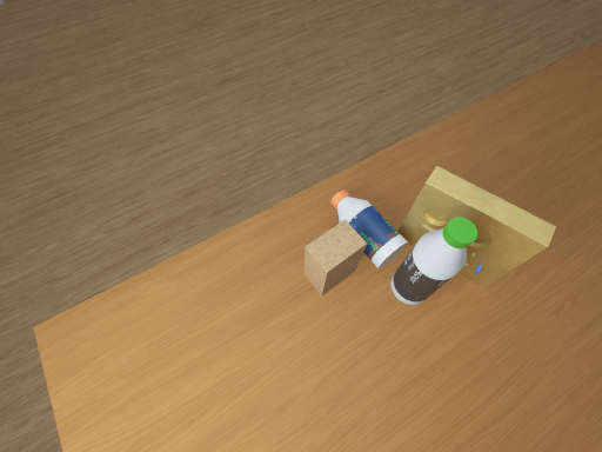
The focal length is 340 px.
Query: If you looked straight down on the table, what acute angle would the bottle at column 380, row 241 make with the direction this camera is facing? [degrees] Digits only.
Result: 38
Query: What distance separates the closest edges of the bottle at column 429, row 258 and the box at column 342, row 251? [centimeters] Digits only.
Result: 5.4
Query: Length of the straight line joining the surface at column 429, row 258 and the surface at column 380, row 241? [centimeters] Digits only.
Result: 10.4
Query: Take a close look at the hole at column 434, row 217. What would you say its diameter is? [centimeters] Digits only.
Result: 3.2
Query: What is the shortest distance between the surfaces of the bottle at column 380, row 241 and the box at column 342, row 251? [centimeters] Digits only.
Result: 2.1
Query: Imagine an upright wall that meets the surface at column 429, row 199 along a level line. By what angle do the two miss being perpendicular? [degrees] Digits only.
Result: 90
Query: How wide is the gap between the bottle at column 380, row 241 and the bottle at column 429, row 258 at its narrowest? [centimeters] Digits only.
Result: 1.7
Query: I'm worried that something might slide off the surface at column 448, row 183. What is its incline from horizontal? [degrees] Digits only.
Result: 0
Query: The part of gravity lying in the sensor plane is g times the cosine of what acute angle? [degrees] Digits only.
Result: 62
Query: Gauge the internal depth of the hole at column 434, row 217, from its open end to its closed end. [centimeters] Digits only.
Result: 0.9
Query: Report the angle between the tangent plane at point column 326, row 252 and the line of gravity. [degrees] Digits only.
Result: 90
